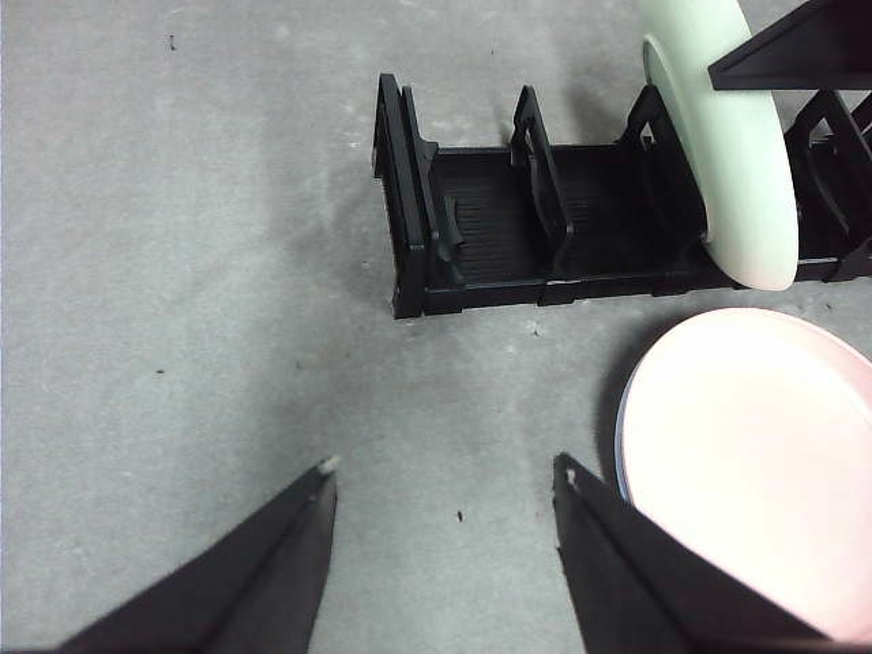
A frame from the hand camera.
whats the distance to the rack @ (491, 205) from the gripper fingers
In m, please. 0.313 m.
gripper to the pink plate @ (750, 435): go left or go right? Right.
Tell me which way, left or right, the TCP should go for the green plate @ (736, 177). Right.
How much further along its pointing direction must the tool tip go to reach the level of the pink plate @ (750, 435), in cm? 22.2 cm.
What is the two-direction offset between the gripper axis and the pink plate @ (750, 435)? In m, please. Right: 0.181 m, down: 0.120 m.
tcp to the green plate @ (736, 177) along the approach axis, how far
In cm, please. 18.2 cm.
